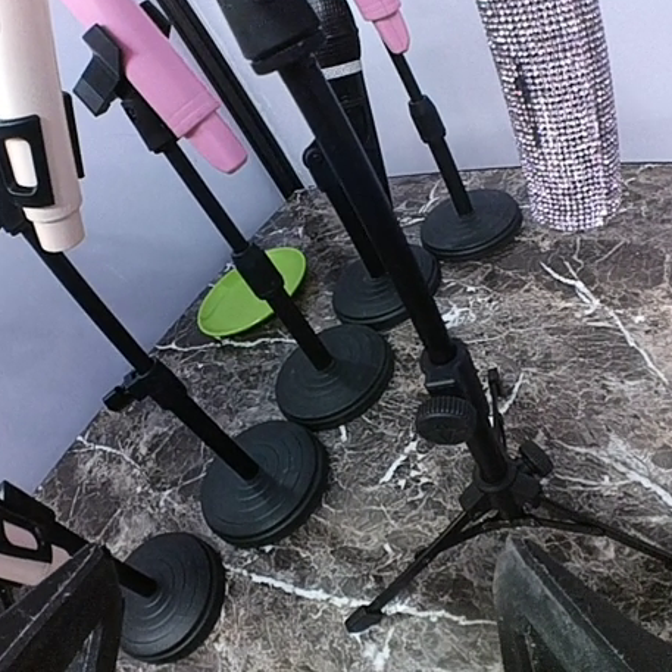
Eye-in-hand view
Q1. Check: the black mic lies to the left of the end effector?
A1. no

Q2. What would it take, sideways and vertically, for the arm to point at the black tripod stand at <272, 21>? Give it in mm. Number only. Use signs: + is right and up.
A2. [-9, 105]

Q3. What advance is still needed to bring the fingertips level with the black mic? Give it in mm. Number only.
A3. 347

Q4. How much approach distance remains between the fingertips and the black tripod stand at <272, 21>? Give it in mm. Number only.
A4. 60

